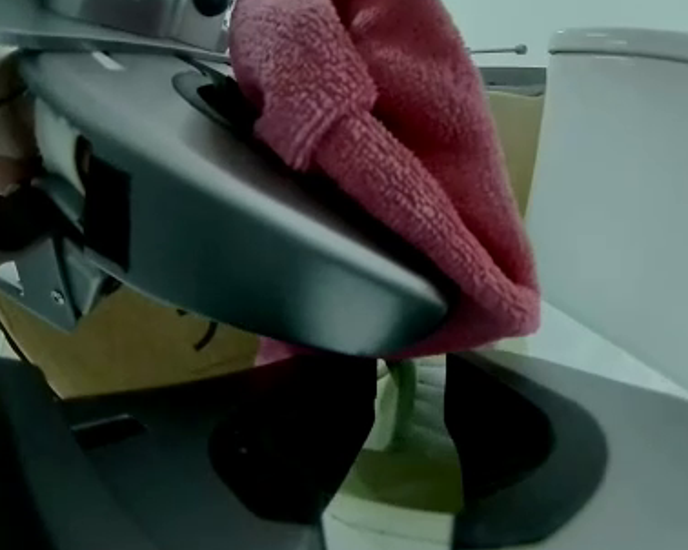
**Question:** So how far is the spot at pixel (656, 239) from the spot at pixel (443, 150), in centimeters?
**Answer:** 26

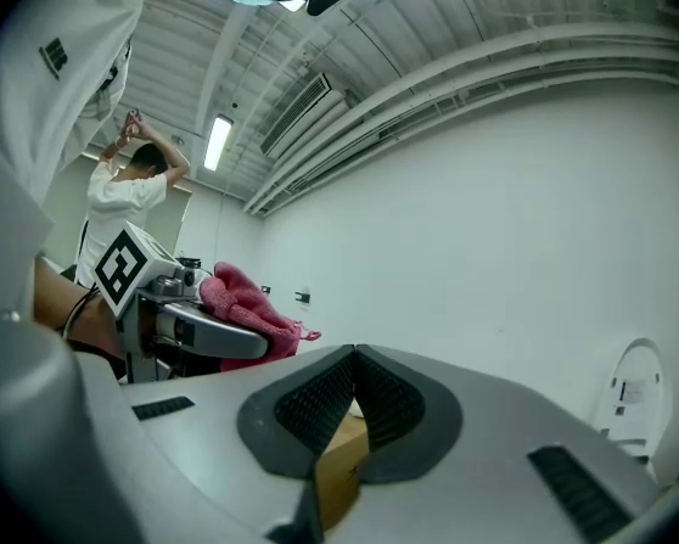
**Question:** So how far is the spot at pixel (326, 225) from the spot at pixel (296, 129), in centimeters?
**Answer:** 113

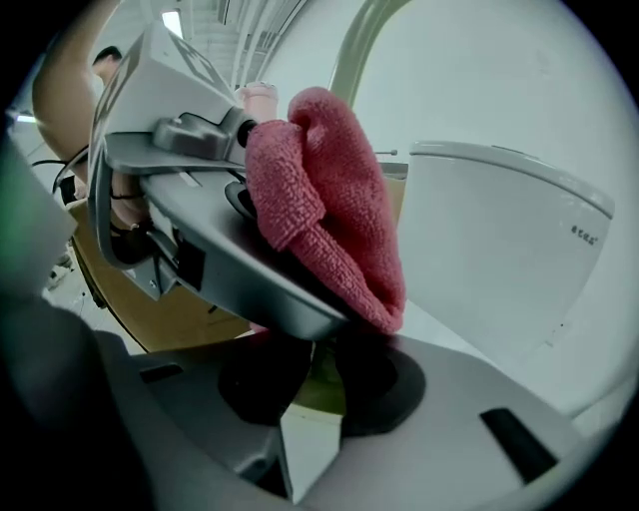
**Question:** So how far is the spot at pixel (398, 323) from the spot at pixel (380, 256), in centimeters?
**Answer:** 5

